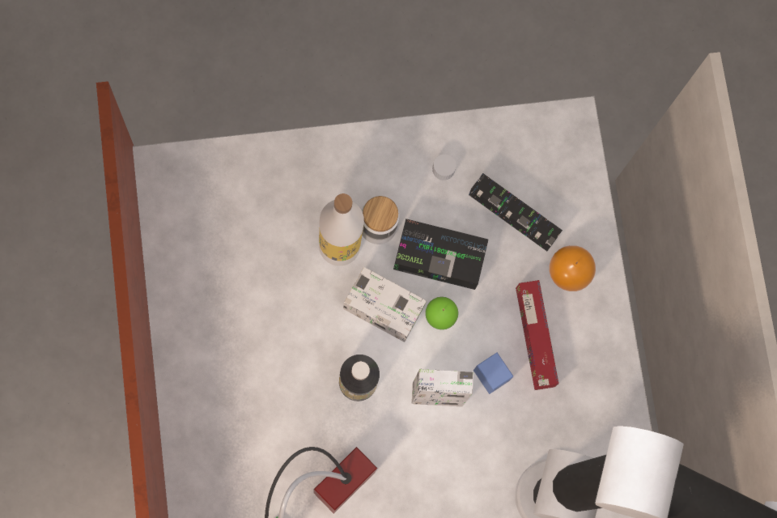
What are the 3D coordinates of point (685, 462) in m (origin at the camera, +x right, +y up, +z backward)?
(0.638, -0.438, -3.072)

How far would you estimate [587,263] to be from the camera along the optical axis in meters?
2.56

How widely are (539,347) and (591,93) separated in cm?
107.5

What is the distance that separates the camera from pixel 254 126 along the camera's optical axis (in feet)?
11.08

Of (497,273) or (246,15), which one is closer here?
(497,273)

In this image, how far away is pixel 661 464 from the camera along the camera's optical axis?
1920 mm

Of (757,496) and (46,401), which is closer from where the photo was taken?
(757,496)

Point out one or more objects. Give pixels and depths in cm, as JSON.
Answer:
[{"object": "bottle", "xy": [358, 377], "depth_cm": 242.1}]

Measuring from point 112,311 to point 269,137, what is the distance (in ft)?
2.64

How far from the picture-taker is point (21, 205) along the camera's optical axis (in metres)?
3.30

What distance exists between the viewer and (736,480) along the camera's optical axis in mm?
2724

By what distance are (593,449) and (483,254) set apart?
0.40 metres

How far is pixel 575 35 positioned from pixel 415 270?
113.3cm

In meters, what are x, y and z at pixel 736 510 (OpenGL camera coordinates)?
(0.482, -0.348, -1.976)

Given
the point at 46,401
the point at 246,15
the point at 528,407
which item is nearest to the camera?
the point at 528,407

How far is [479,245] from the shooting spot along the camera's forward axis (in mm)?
2579

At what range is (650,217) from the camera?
10.238ft

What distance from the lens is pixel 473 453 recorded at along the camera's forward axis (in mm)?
2545
